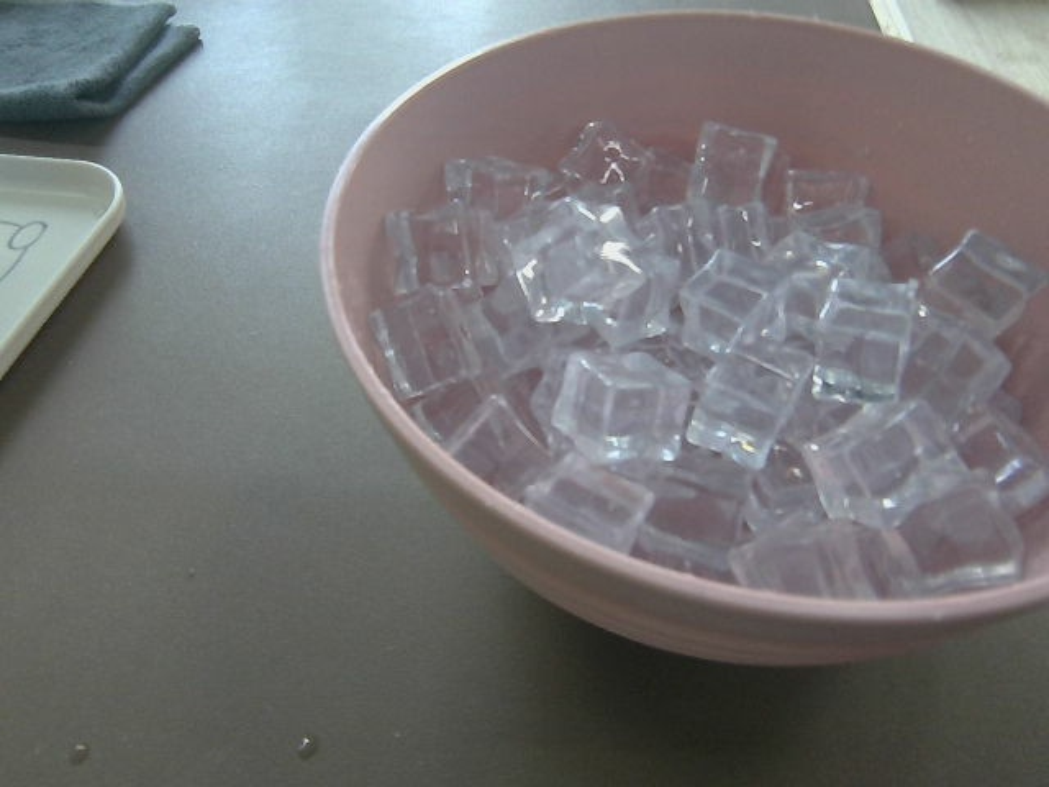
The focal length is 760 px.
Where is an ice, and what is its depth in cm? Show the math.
Pixel: (592, 500)
Endpoints: (539, 476), (639, 522)
Apparent size = √((639 − 539)² + (522 − 476)²) = 110 px
Real size ≈ 2.4 cm
Depth = focal length × real size / apparent size = 760 × 2.4 / 110 = 16.6 cm
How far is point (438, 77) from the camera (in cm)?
21.3
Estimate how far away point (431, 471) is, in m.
0.130
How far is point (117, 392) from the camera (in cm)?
27.5
